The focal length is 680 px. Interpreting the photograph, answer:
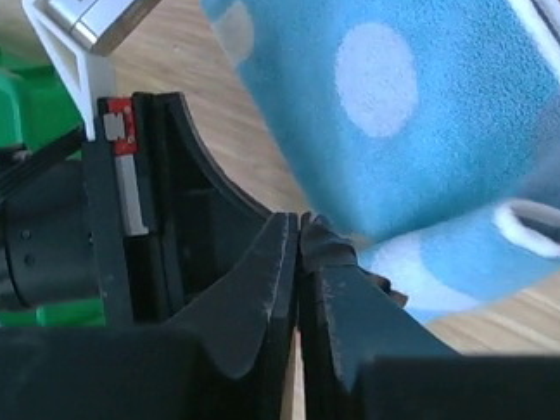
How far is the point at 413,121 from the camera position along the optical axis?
24.9 cm

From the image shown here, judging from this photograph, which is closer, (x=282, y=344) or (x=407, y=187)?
(x=282, y=344)

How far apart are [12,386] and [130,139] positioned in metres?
0.209

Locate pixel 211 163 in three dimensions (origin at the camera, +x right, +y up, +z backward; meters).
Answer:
(-0.026, 0.018, -0.258)

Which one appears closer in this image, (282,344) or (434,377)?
(434,377)

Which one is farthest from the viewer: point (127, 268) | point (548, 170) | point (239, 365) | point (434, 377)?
point (127, 268)

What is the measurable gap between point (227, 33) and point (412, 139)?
10.7cm

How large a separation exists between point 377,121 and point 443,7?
53mm

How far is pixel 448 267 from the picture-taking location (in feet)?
0.714

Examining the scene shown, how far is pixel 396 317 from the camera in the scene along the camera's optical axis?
0.088 meters

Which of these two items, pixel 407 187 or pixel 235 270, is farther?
pixel 407 187

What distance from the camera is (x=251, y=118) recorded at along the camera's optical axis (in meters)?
0.358

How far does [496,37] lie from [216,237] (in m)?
0.127

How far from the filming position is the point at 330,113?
281mm

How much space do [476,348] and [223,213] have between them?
0.115 m

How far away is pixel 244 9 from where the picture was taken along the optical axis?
29.6 centimetres

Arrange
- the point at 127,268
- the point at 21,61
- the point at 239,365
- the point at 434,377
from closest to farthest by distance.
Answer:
the point at 434,377 < the point at 239,365 < the point at 127,268 < the point at 21,61

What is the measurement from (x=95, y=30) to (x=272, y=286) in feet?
0.535

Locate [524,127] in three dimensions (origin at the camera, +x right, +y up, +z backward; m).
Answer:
(0.080, 0.027, -0.217)

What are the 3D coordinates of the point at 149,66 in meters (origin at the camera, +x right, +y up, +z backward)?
(-0.083, 0.092, -0.431)

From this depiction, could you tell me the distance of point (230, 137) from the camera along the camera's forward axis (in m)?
0.377

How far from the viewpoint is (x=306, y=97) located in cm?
28.8

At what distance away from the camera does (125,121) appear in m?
0.237
